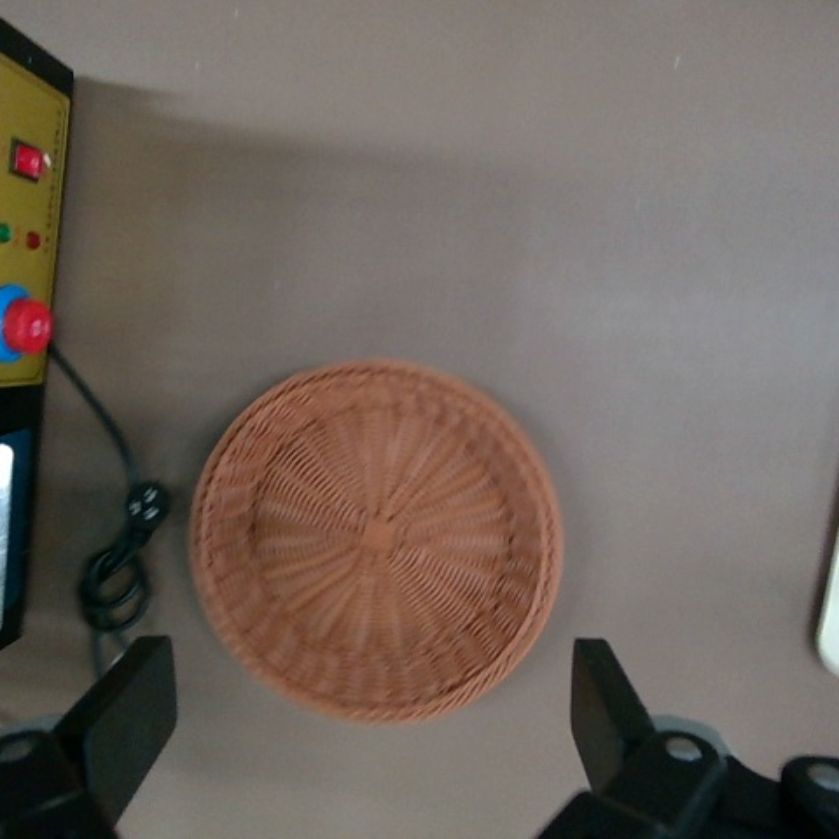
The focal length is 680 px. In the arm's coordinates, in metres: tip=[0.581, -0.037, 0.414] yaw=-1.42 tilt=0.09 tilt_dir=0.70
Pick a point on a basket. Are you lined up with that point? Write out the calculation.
Basket: pixel (373, 537)
Spot straight below the gripper: (436, 451)
Offset right in the picture ≈ -0.052 m
Offset up in the picture ≈ -0.072 m
Picture right, in the arm's axes = (cos(yaw), sin(yaw)) = (cos(-1.42), sin(-1.42)) = (0.150, -0.989)
Picture up, in the arm's axes = (-sin(yaw), cos(yaw)) = (0.989, 0.150)
Move = offset right × picture right + offset up × picture up = -0.052 × (0.150, -0.989) + (-0.072) × (0.989, 0.150) = (-0.079, 0.041) m
Goal = tip + move = (0.581, -0.037) + (-0.079, 0.041) = (0.502, 0.004) m
Distance to move = √((-0.079)² + 0.041²) = 0.089 m
Lined up (within 0.02 m)? 0.089 ≥ 0.02, so no
